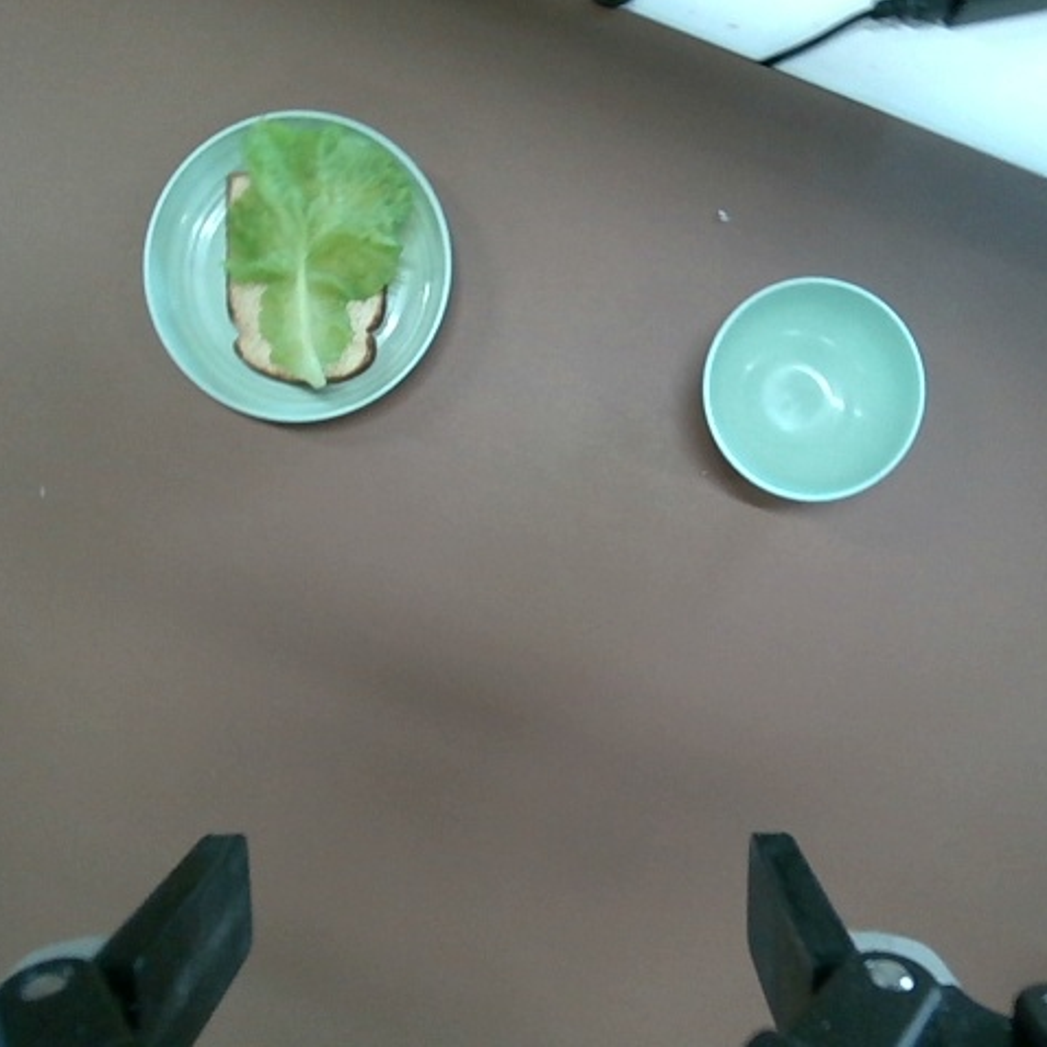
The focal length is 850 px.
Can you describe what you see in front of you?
A pale green plate holding a slice of bread topped with a lettuce leaf sits on a plain brownish surface, with an empty matching bowl to its right. Two dark gripper fingers show at the bottom edge, and a black cable lies on a white area at the top right.
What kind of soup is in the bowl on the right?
None; that bowl is empty.
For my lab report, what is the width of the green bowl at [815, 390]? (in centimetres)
13.5 cm
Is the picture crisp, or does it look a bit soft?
A bit soft and slightly grainy.
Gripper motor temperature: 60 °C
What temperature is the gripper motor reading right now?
60 °C
